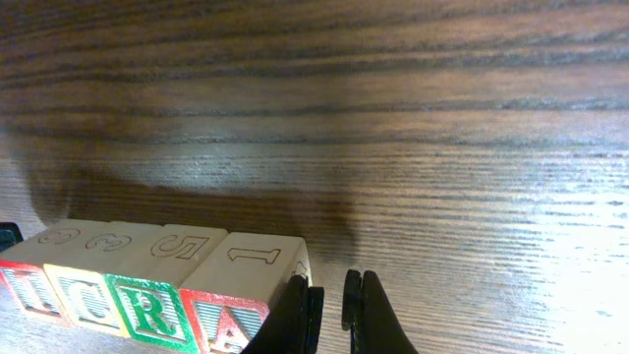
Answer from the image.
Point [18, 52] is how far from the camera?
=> Estimated at 11.8 centimeters.
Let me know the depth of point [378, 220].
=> 9.9 centimeters from the camera.
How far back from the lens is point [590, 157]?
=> About 7.5 centimeters from the camera.
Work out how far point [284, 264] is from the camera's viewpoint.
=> I'd estimate 9.9 centimeters.
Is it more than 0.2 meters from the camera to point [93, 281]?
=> nope
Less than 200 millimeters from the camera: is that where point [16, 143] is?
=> yep
